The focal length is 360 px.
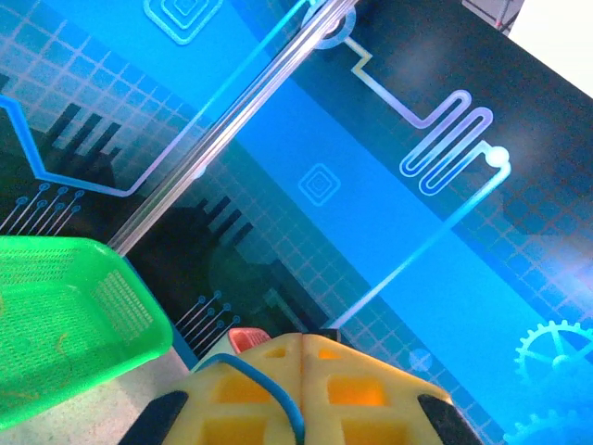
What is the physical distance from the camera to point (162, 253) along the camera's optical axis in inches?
35.17

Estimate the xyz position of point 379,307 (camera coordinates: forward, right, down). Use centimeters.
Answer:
(72.7, 16.7, 17.2)

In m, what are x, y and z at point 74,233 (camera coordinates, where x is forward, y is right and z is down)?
(0.793, -0.492, 0.025)

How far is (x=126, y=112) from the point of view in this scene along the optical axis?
25.75 inches

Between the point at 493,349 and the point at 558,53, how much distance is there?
247.7cm

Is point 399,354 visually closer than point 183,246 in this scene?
Yes

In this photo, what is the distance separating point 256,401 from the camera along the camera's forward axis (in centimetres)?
7.2

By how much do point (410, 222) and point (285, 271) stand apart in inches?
11.08

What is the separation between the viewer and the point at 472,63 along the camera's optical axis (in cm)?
70.5

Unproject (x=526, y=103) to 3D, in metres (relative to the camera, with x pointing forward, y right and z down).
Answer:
(0.670, 0.432, -0.223)

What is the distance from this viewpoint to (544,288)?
0.640 metres

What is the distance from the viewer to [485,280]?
671 millimetres

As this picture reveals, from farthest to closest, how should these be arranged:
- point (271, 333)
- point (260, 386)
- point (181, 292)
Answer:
point (181, 292) > point (271, 333) > point (260, 386)

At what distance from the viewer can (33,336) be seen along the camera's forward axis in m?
0.553

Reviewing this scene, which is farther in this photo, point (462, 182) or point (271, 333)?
point (271, 333)

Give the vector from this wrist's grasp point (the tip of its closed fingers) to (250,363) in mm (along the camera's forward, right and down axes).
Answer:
(-18, -11, -5)

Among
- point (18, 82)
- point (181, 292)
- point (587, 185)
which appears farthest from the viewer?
point (181, 292)

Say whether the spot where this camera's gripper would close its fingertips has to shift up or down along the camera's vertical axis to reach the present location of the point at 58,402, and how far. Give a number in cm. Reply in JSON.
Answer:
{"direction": "down", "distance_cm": 17.7}

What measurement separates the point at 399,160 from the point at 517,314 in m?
0.361

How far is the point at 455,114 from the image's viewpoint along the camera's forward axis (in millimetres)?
708

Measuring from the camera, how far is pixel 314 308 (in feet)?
2.520

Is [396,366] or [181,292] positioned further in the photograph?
[181,292]

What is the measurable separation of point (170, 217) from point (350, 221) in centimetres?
44.6

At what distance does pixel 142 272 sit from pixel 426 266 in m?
0.676

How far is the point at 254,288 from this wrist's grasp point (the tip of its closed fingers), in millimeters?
736

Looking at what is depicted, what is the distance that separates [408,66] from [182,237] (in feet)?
2.100

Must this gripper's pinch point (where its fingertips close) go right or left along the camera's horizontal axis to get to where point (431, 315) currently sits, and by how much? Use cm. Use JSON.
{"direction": "right", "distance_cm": 26.0}
